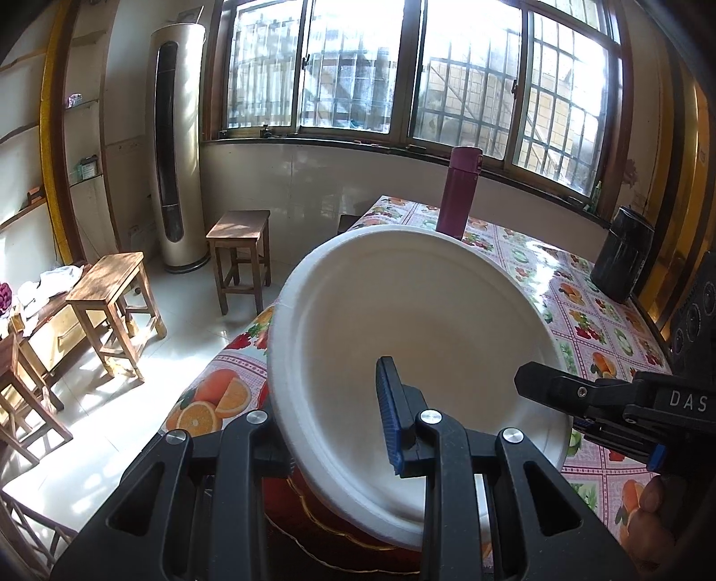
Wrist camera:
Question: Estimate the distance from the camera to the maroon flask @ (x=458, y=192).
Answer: 48.6 cm, roughly.

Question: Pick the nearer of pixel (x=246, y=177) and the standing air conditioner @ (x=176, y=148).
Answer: The standing air conditioner @ (x=176, y=148) is the nearer one.

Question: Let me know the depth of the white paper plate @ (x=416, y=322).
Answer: Roughly 15.4 cm.

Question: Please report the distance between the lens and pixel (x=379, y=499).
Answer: About 6.5 cm from the camera.

